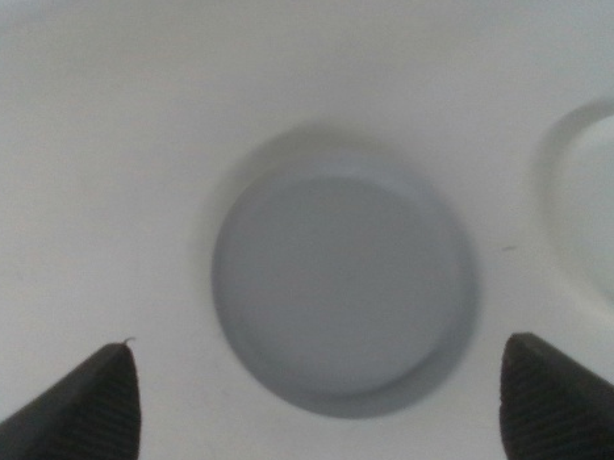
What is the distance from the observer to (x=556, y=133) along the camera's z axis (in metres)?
0.504

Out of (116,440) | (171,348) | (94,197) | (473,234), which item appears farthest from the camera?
(473,234)

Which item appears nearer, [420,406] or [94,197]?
[420,406]

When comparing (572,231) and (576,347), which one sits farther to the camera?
(572,231)

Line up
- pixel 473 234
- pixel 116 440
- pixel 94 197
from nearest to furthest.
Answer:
pixel 116 440 < pixel 94 197 < pixel 473 234

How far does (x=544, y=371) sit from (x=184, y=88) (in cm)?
42.1

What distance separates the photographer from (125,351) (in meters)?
0.113

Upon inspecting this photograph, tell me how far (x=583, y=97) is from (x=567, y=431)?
1.632 feet

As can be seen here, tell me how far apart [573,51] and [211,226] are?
36.5 cm

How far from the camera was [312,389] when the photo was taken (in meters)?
0.389

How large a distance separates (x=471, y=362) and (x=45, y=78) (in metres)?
0.381

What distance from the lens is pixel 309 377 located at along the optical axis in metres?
0.393

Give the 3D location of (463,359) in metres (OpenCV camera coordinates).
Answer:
(0.110, 0.091, 0.418)

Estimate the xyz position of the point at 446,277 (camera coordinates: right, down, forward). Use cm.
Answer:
(10.1, 3.5, 43.0)

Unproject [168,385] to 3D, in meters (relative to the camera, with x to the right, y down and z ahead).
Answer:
(-0.089, 0.101, 0.384)

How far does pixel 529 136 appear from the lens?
50.0cm

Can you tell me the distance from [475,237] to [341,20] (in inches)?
8.72

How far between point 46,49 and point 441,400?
15.59 inches

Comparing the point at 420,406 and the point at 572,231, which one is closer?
the point at 420,406

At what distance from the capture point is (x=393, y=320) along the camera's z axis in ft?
1.374

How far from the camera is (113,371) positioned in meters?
0.104

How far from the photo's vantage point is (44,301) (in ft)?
1.300

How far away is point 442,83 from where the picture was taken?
51.0cm
